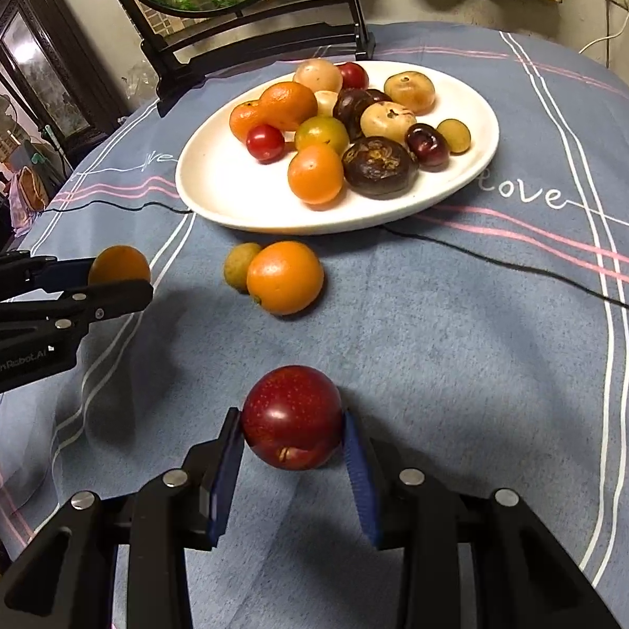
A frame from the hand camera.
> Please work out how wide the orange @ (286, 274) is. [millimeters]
About 38 mm across.
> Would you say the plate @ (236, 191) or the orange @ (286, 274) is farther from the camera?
The more distant is the plate.
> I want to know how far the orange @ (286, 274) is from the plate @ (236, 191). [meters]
Looks like 0.119 m.
